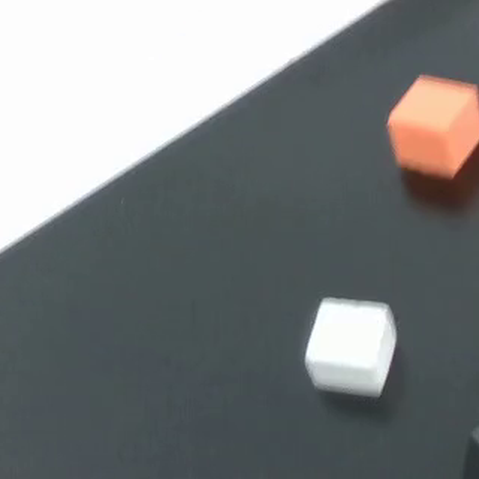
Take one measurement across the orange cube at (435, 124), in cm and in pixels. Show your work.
True size: about 5.6 cm
Opposite edges: (425, 175), (445, 79)
Size in the image = sqrt((445 - 425)^2 + (175 - 79)^2) = 98 px
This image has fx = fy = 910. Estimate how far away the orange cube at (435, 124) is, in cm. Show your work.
Depth = focal length * true size / size in the image = 910 * 5.6 / 98 = 52.0 cm
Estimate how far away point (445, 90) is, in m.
0.525
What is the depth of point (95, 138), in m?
0.610
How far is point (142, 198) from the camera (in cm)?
60.7
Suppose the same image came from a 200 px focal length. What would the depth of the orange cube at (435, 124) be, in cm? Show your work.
Depth = focal length * true size / size in the image = 200 * 5.6 / 98 = 11.4 cm
